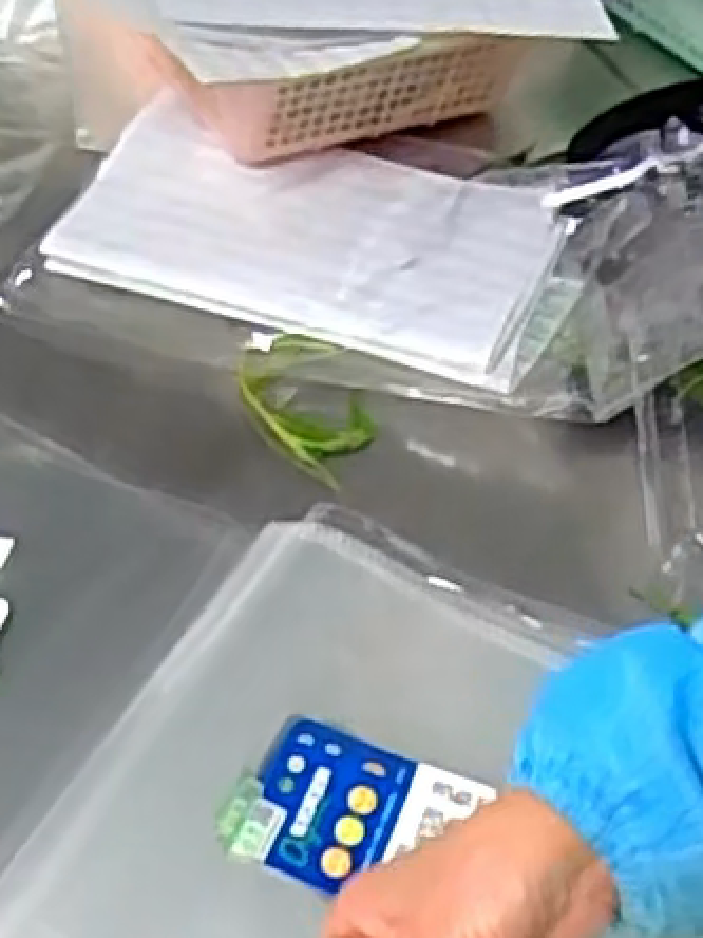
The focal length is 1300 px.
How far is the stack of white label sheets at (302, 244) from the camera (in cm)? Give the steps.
Opposite edges: (95, 171), (539, 293)
Real size: about 30.2 cm
Apparent size = sqrt((539 - 95)^2 + (293 - 171)^2) = 460 px
Distance = focal length * real size / apparent size = 1300 * 30.2 / 460 = 85.3 cm
